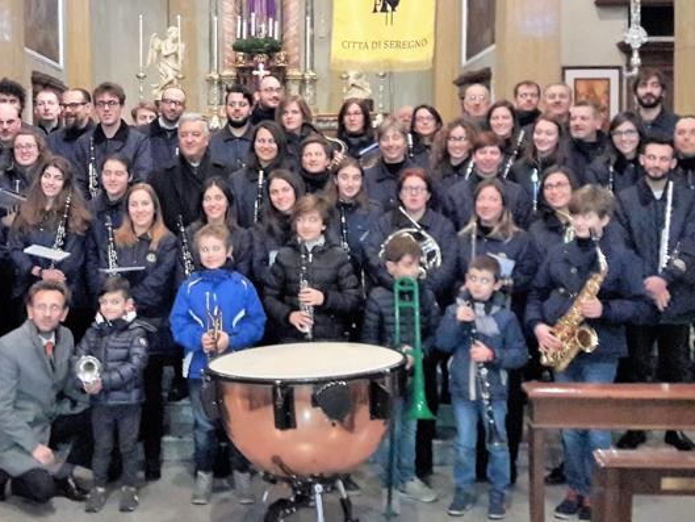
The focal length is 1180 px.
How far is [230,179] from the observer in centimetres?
706

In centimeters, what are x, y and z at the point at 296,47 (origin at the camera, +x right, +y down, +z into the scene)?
(-83, -345, 1905)

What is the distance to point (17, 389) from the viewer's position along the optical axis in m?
5.91

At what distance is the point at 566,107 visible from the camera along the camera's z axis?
7.89 metres

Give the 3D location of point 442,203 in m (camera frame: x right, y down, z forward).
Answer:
(0.55, -0.34, 7.00)

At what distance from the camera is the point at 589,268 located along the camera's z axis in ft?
20.2

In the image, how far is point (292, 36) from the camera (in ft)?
62.7

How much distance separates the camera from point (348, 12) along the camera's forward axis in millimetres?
12102

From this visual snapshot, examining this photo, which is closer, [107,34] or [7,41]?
[7,41]

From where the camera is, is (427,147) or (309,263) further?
(427,147)

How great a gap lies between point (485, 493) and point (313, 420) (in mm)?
1822

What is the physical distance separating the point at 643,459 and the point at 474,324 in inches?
70.9

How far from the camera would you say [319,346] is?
216 inches

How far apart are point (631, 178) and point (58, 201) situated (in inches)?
132

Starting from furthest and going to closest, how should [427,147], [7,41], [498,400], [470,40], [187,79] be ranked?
[187,79] > [470,40] > [7,41] > [427,147] > [498,400]

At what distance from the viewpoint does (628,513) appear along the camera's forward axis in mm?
4321

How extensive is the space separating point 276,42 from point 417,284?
1135cm

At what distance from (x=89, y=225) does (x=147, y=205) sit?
47cm

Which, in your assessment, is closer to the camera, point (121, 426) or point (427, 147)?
point (121, 426)

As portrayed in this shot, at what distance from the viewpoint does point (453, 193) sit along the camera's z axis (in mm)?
6948

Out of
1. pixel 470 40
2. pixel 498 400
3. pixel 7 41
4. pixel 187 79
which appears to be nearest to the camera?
pixel 498 400

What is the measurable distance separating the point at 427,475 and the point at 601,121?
8.80 feet

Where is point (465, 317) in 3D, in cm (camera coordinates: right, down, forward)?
(58, 28, 587)
